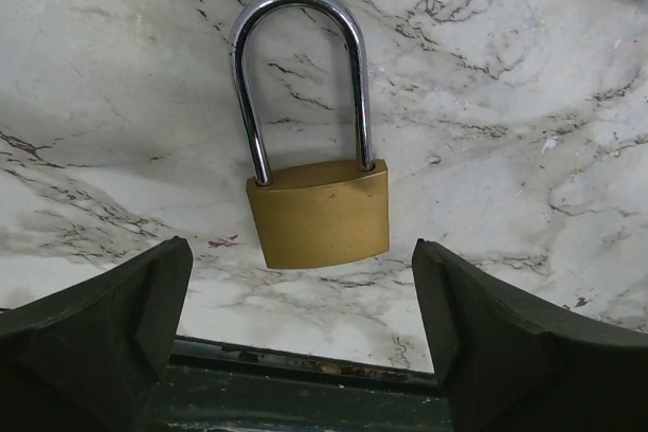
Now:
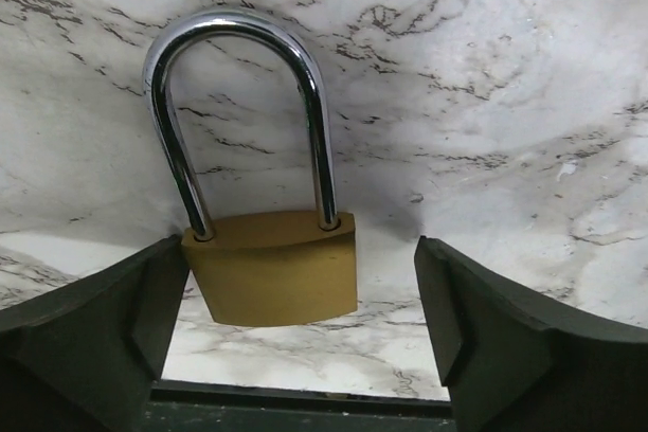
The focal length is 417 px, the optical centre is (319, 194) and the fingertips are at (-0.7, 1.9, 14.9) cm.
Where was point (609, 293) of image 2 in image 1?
[575, 263]
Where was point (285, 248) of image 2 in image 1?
[331, 189]
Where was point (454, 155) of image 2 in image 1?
[469, 124]
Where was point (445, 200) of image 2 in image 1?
[457, 164]
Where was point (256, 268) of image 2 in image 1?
[306, 208]
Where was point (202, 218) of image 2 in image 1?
[263, 166]
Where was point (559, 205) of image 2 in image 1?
[542, 176]
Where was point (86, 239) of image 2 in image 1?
[159, 179]
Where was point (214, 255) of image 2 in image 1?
[271, 198]
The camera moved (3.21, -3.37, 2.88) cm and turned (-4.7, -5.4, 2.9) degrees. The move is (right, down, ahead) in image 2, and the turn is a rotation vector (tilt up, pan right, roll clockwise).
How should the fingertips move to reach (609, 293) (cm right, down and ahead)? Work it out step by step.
Same point in image 1: (575, 263)
Lens distortion: small
With the camera's turn undone = (575, 263) rotated by (4.7, 5.4, -2.9) degrees = (632, 217)
Parallax in y = 217 - 293 = -76 px
Pixels from centre = 217 - 194 = 23 px
Depth = (focal length * move down - pixels from centre * move ahead) / parallax = (417 * (-3.37) - 23 * 2.88) / (-76) = (-1405.29 - 66.24) / (-76) = -1471.53 / (-76) = 19.4 cm
Right of the camera ~ 13.7 cm
Down from the camera ~ 4.7 cm
Offset = (right, down, depth) - fingertips = (13.7, 4.7, 19.4) - (-0.7, 1.9, 14.9) = (14.4, 2.8, 4.5) cm
Would the fingertips close on that exact spot? no
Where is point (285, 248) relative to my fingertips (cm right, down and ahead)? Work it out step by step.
Same point in image 1: (331, 189)
Lens distortion: small
With the camera's turn undone = (331, 189) rotated by (4.7, 5.4, -2.9) degrees = (370, 153)
Parallax in y = 153 - 248 = -95 px
Pixels from centre = 153 - 194 = -41 px
Depth = (focal length * move down - pixels from centre * move ahead) / parallax = (417 * (-3.37) - (-41) * 2.88) / (-95) = (-1405.29 - (-118.08)) / (-95) = -1287.21 / (-95) = 13.5 cm
Right of the camera = (x - centre x) * depth / focal length = (285 - 319) * 13.5 / 417 = -1.1 cm
Down from the camera = (y - centre y) * depth / focal length = (248 - 194) * 13.5 / 417 = 1.7 cm
Offset = (right, down, depth) - fingertips = (-1.1, 1.7, 13.5) - (-0.7, 1.9, 14.9) = (-0.4, -0.2, -1.4) cm
Would the fingertips close on that exact spot? maybe
